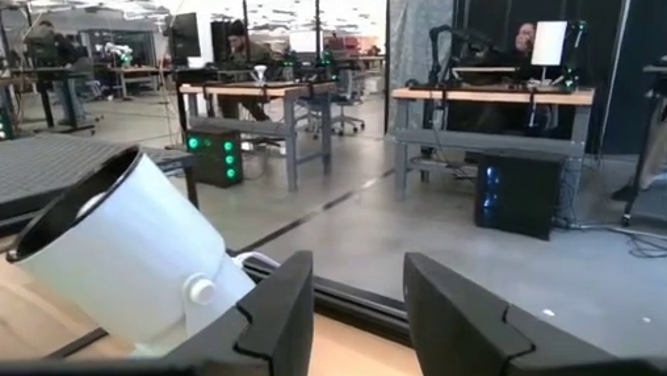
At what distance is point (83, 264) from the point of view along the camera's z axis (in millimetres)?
246

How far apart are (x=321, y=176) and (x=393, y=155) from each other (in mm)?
1023

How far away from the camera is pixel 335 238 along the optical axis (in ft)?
8.44

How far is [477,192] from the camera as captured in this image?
2753mm

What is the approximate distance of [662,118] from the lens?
2.60 metres

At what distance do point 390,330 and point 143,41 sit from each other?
202.99 inches

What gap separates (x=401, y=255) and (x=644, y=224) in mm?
1589

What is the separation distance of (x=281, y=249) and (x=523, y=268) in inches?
51.00

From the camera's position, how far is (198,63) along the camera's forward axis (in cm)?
360.3

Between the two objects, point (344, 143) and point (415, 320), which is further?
point (344, 143)

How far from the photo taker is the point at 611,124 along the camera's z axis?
3.72 metres

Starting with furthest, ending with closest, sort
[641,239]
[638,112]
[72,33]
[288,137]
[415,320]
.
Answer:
[72,33] → [638,112] → [288,137] → [641,239] → [415,320]

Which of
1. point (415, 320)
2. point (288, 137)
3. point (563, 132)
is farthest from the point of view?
point (288, 137)

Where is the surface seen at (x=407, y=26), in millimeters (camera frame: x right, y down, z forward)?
(715, -1555, 4173)

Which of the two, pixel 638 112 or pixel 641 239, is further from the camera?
pixel 638 112

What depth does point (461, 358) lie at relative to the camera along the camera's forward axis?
7.5cm

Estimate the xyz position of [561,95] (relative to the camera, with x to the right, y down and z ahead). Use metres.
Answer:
(1.316, -0.535, 2.499)

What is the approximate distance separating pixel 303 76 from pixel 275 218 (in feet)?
4.50

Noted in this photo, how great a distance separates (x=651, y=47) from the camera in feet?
11.62

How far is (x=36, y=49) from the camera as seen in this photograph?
174.37 inches

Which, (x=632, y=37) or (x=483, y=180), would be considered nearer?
(x=483, y=180)

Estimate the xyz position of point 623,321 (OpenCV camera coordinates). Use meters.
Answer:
(1.202, 0.554, 1.777)

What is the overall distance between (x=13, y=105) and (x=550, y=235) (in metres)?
5.34
